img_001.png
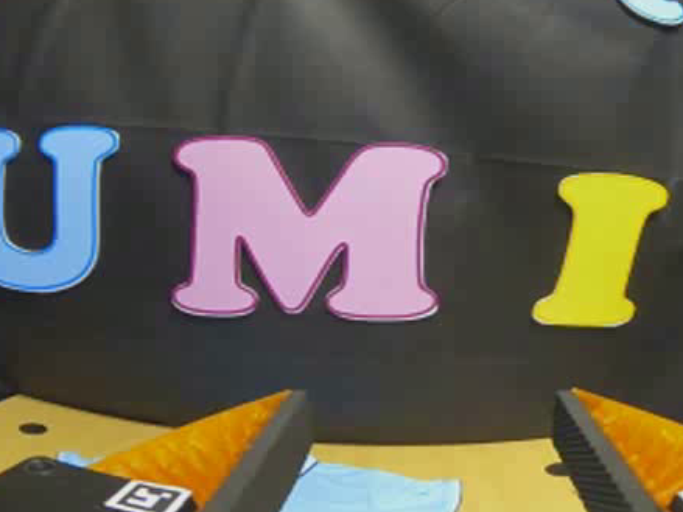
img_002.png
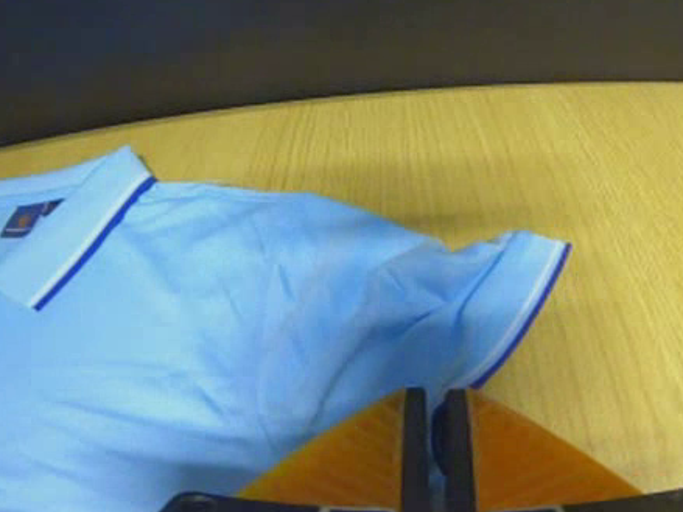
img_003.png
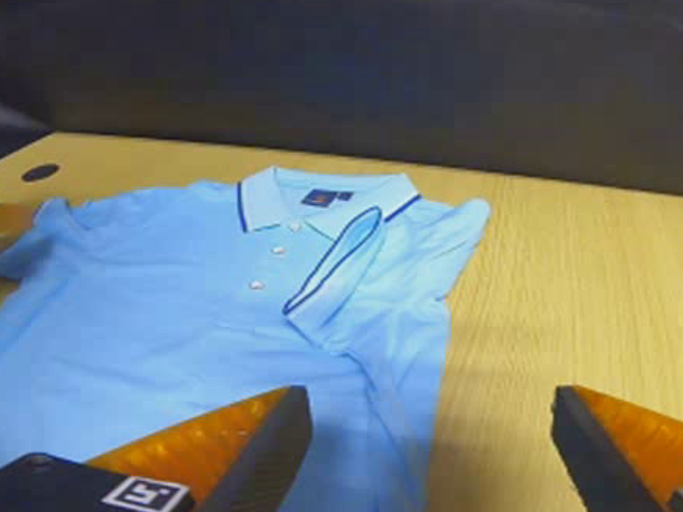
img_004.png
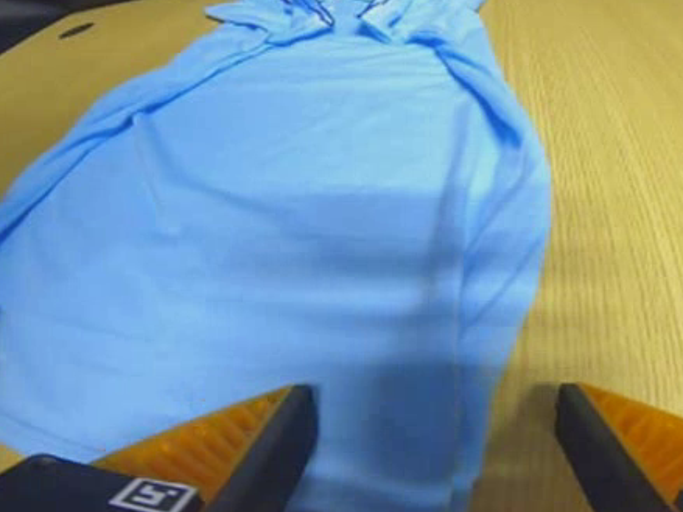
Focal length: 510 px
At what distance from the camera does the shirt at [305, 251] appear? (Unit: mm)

Close to 220mm.

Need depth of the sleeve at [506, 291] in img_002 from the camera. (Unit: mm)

181mm.

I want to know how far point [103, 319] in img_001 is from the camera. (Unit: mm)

Roughly 730mm.

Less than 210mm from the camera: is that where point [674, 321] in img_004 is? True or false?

True.

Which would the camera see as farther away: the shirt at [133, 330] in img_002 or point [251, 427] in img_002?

the shirt at [133, 330] in img_002

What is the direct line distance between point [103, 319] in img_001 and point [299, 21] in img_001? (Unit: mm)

Close to 603mm.

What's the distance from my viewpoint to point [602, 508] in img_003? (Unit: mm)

Roughly 94mm.

